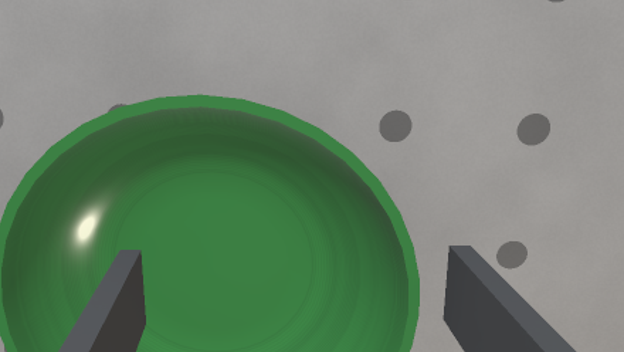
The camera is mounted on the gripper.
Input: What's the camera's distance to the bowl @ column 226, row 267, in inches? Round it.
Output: ~7 in.
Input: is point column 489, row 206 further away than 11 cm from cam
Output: Yes.
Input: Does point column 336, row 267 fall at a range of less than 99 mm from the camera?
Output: No.
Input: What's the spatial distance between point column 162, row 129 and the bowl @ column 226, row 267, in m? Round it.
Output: ~0.05 m.
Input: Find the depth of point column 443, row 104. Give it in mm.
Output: ~172 mm.
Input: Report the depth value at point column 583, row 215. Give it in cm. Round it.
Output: ~19 cm.
